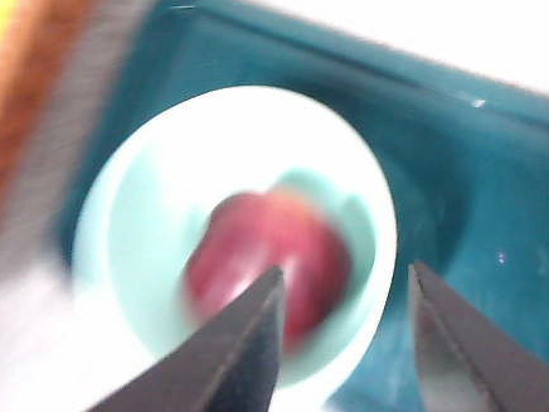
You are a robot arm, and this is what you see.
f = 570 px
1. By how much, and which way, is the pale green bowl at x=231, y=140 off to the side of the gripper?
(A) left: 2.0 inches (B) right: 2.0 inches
A
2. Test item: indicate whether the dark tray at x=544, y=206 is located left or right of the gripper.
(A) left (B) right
B
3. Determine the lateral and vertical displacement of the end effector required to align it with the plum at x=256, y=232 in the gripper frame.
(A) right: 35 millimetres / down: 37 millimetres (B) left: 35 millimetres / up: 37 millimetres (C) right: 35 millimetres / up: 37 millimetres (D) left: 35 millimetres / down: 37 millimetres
D
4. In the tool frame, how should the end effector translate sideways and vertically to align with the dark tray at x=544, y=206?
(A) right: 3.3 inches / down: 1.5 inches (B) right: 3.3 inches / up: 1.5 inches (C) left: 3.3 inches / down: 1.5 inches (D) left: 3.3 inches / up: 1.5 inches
A
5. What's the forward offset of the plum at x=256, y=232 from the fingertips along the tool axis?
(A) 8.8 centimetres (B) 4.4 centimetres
A
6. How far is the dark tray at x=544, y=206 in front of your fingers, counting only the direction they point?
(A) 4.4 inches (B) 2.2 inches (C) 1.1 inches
A
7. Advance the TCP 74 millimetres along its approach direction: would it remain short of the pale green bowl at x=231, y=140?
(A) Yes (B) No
A
